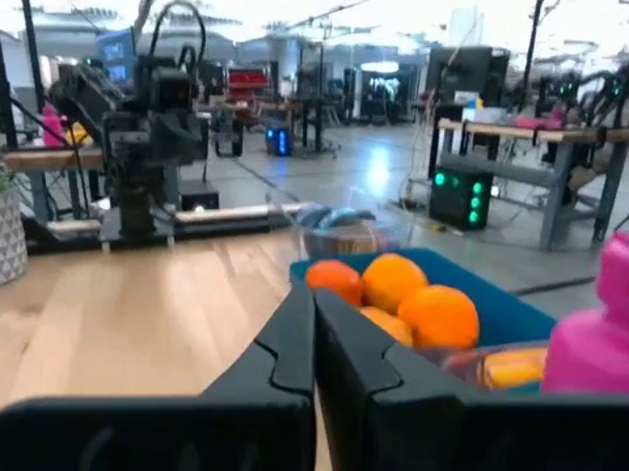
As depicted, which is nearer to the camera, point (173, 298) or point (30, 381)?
point (30, 381)

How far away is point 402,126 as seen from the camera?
20.140ft

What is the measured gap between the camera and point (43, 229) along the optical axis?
0.647m

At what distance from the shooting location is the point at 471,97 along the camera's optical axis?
383.0 centimetres

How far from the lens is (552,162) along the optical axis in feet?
11.339

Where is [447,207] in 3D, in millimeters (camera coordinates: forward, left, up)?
(3700, -1107, 238)

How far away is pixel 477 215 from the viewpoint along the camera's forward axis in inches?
140.10

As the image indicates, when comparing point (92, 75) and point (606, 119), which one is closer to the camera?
point (92, 75)

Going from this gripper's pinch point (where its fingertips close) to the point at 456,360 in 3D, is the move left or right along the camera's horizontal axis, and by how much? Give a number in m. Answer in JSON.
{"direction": "right", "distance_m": 0.110}

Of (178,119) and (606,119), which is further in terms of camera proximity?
(606,119)

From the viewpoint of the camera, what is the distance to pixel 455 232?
351.6 cm

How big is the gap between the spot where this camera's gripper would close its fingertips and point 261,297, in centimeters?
44.6

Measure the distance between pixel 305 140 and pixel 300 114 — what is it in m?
0.395

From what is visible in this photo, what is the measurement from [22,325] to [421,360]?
0.525 m

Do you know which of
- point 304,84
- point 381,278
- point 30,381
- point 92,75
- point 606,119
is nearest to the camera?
point 30,381

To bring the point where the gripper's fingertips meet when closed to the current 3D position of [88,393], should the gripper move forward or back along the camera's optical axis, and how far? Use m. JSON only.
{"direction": "forward", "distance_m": 0.246}

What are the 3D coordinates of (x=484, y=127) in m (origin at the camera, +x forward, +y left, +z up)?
(3.348, -1.275, 0.820)

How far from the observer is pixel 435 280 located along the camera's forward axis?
0.516 meters

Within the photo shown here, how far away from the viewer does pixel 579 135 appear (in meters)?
2.939

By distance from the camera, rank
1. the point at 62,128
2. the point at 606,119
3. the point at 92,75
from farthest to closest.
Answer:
1. the point at 606,119
2. the point at 62,128
3. the point at 92,75

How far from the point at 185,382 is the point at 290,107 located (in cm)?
548.2

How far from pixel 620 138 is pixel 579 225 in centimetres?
87.9

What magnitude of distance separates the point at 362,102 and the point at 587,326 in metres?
5.927

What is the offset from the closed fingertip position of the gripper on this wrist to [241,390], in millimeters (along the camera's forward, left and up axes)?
(-51, 10, -4)

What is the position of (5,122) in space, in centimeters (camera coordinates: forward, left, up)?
(187.0, 145.6, 53.6)

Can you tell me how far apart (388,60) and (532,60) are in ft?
7.650

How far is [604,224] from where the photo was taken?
3394mm
